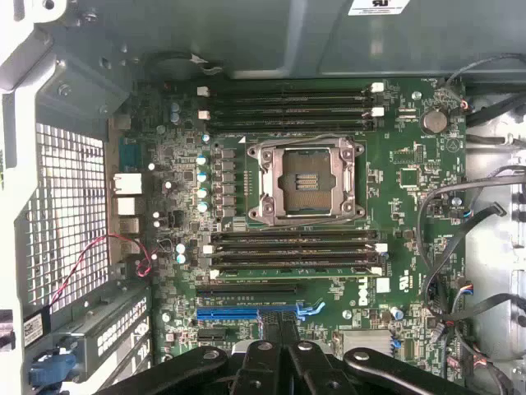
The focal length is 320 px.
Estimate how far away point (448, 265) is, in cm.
28.9
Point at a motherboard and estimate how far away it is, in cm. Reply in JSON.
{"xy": [285, 187], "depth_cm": 28.9}
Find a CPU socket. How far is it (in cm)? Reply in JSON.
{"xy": [306, 173], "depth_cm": 28.9}
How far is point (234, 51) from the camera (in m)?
0.240
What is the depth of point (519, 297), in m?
0.283
